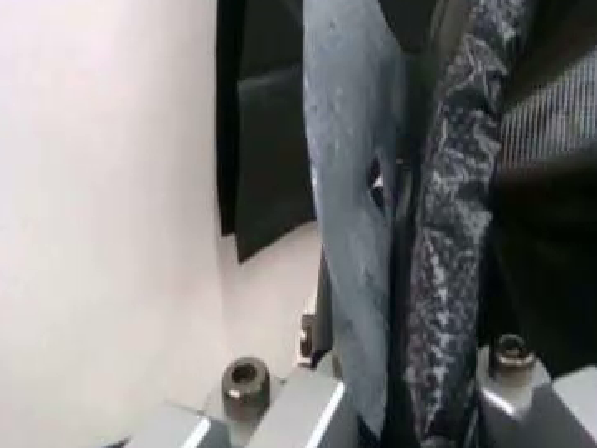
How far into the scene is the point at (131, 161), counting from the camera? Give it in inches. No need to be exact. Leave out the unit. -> 16
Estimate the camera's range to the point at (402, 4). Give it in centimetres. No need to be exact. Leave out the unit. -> 42
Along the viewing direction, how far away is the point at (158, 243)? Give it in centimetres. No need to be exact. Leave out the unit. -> 45
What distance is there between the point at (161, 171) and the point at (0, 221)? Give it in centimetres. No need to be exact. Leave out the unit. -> 11
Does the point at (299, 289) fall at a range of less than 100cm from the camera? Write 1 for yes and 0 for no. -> 1
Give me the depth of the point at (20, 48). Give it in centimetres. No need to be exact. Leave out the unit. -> 34
